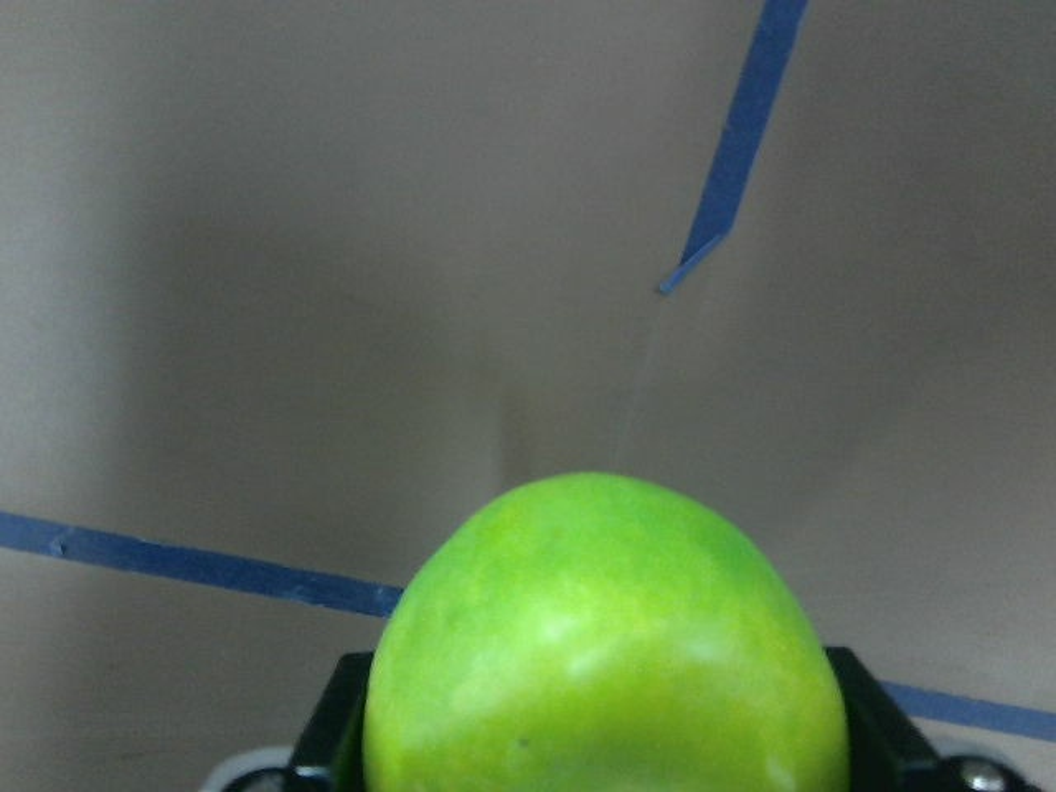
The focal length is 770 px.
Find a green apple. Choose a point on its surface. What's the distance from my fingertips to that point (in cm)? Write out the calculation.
Where the fingertips would meet: pixel (591, 673), depth ≈ 16.0 cm
Green apple: pixel (599, 639), depth ≈ 12.4 cm
Forward = object depth - fingertip depth = 12.4 - 16.0 = -3.6 cm
Right of the fingertips ≈ -0.1 cm
Down from the fingertips ≈ -1.8 cm
Straight-line distance = sqrt(forward^2 + right^2 + down^2) = sqrt((-3.6)^2 + (-0.1)^2 + (-1.8)^2) = 4.0 cm
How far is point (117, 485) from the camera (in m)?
0.193
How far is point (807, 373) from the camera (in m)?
0.201
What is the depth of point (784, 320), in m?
0.197
